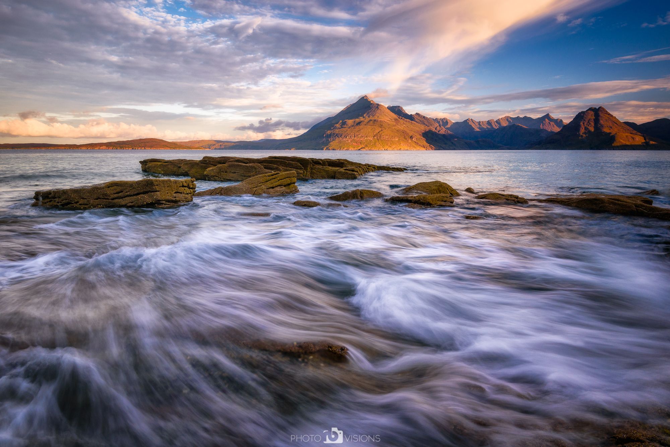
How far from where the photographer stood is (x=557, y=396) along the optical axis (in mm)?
2613

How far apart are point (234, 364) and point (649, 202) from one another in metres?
16.4

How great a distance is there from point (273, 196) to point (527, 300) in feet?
50.3

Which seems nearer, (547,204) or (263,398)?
(263,398)

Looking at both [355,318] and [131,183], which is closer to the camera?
[355,318]

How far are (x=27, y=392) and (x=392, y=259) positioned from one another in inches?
232

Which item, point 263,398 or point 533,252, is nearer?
point 263,398

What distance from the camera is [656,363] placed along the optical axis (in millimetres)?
3119

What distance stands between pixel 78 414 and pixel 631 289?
786 cm

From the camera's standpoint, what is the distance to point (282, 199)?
54.9 feet

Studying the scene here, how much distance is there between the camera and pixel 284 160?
2984 cm

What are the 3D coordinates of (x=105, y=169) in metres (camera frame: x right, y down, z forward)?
(-28.25, -6.58, 37.09)

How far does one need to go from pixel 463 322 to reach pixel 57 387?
4.47 meters

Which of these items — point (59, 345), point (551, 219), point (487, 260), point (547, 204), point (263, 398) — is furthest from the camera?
point (547, 204)

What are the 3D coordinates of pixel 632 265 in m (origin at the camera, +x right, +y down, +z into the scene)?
(6.47, 0.92, 6.56)

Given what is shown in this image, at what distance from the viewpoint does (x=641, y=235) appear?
28.1 ft

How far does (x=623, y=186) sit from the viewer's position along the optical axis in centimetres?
2112

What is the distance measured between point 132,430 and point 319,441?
1.43 m

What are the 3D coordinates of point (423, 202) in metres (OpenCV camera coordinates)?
(4.17, -0.99, 14.20)

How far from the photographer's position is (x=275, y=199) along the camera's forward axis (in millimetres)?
17062

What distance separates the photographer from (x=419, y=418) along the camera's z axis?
2.42 metres

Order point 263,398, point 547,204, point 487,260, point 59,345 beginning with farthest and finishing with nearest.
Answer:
point 547,204, point 487,260, point 59,345, point 263,398

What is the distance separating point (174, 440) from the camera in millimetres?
2205
